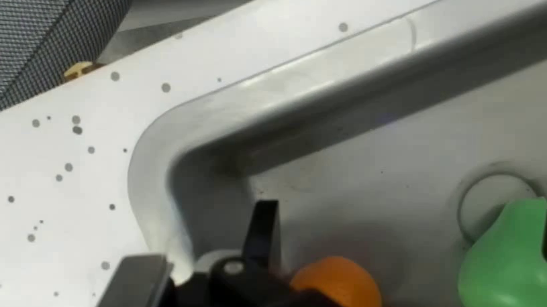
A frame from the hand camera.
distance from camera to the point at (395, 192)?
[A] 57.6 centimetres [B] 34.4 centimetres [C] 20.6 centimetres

[C]

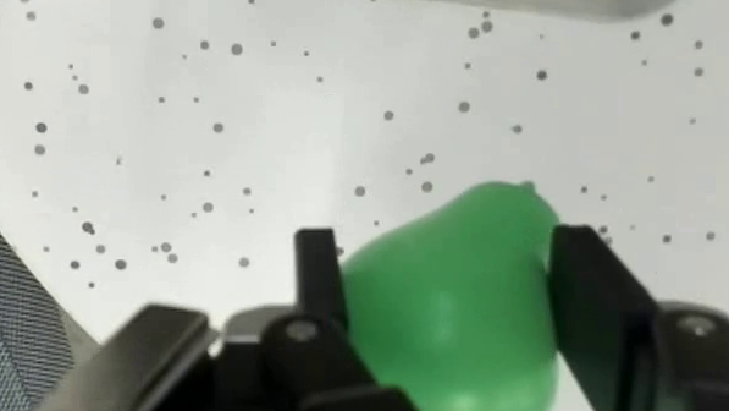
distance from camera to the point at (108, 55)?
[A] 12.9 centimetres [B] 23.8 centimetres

[B]

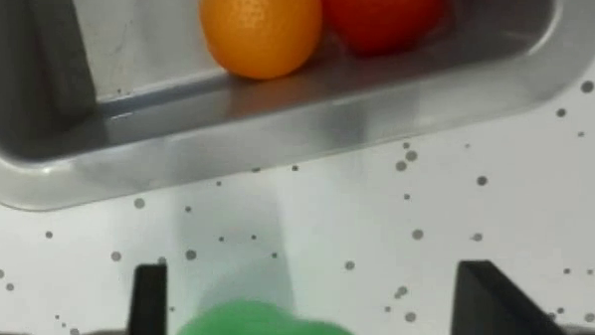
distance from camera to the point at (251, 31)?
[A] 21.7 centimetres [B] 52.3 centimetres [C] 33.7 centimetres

[A]

